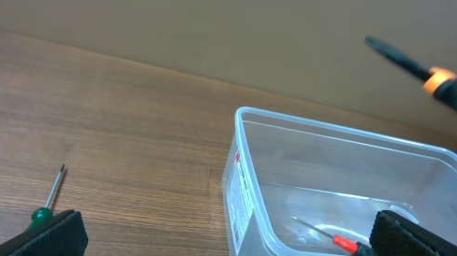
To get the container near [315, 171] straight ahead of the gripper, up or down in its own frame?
down
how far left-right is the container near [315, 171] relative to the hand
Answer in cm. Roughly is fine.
right: 11
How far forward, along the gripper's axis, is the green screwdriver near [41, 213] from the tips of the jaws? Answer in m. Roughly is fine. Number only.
0.12
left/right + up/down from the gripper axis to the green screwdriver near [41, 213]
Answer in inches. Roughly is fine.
left: 6, then down: 4
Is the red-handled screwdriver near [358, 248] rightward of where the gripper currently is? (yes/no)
Yes.
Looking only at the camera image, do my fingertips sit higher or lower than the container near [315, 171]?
Lower.
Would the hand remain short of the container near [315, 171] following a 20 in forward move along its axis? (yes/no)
No.
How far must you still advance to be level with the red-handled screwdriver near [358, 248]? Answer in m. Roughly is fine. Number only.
0.16
